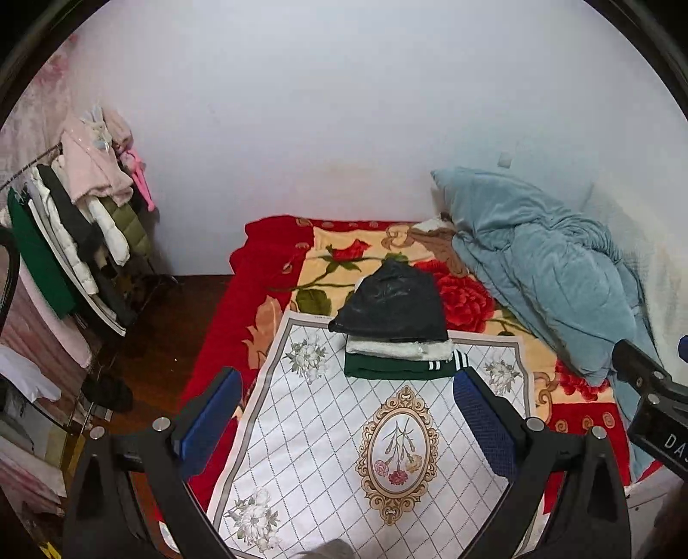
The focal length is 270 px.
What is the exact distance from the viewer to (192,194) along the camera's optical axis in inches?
50.28

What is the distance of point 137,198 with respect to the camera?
1156mm

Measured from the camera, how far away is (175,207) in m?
1.338

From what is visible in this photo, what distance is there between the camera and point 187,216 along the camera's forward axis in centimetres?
138.9

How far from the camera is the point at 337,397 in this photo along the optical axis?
2.261 feet

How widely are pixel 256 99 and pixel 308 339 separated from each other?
1061mm

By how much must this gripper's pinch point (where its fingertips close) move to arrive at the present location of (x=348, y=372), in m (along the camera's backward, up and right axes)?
(-0.598, -0.193, 0.004)

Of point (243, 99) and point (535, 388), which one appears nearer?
point (535, 388)

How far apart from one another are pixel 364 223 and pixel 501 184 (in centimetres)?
71.2

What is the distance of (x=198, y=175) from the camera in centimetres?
118.9

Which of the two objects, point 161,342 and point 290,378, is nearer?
point 290,378

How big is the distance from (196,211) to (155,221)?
1.270 feet

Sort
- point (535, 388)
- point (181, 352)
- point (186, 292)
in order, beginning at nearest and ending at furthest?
1. point (535, 388)
2. point (181, 352)
3. point (186, 292)

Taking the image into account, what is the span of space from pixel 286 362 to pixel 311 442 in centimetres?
26.2

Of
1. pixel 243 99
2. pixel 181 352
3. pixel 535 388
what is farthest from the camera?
pixel 181 352

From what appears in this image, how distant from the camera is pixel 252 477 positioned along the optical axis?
515 millimetres

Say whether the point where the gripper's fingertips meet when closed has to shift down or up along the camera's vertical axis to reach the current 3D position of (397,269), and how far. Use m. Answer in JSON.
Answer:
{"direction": "up", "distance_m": 0.101}

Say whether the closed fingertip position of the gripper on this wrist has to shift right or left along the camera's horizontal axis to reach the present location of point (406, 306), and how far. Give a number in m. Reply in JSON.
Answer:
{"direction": "right", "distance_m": 0.161}

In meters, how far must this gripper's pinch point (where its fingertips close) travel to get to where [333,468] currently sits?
0.577

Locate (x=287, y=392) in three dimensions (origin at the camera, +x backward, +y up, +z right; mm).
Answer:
(-703, -286, -166)

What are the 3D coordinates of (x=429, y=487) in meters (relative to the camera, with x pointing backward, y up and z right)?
(-0.497, -0.476, 0.201)

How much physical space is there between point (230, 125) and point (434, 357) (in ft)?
4.251

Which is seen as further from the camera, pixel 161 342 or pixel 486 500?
pixel 161 342

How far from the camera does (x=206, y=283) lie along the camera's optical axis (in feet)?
5.701

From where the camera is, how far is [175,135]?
3.301ft

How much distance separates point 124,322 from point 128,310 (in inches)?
2.83

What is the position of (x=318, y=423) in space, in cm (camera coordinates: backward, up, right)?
(-63.6, -34.6, -7.4)
